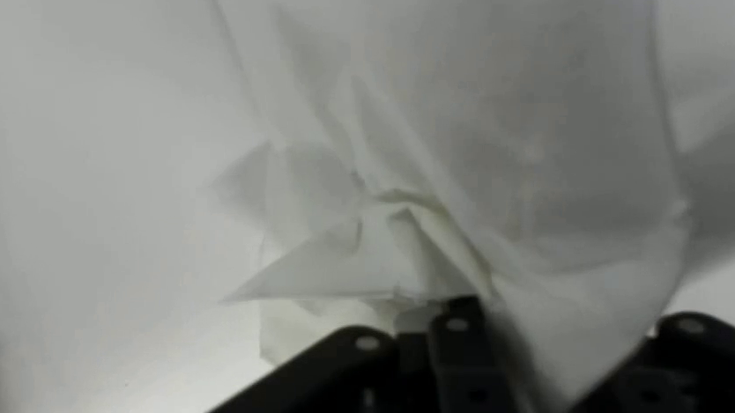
depth to the paper towel at x=473, y=103	15.3 cm
distance the point at x=338, y=200 to the paper towel at x=473, y=103	4.6 cm
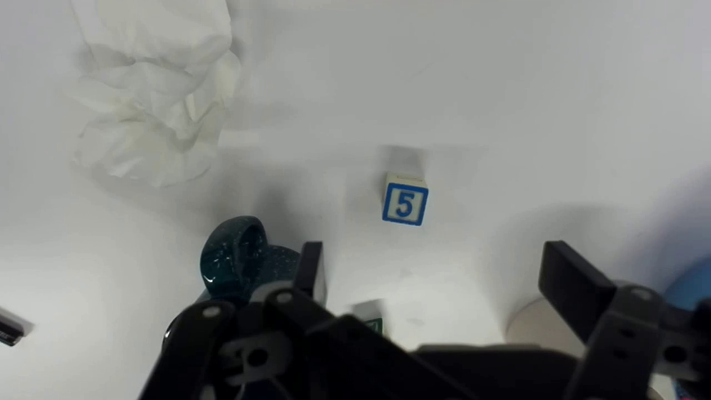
depth to the block at x=405, y=203	30.1 cm
distance the cream mug at x=539, y=328 to the block at x=405, y=203	14.2 cm
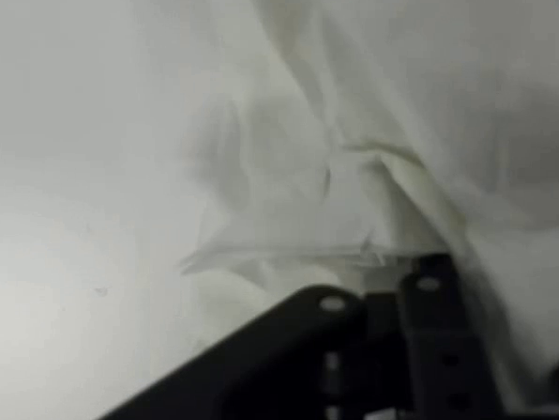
depth to the paper towel at x=427, y=67	14.9 cm
distance the point at x=173, y=49 to the paper towel at x=427, y=67	6.3 cm
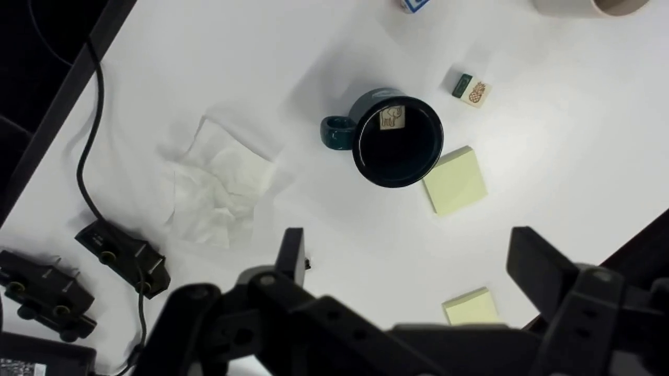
depth to the dark mug at x=401, y=141	47.3 cm
distance the dark mug at x=401, y=141 to the paper towel at x=217, y=188	25.5 cm
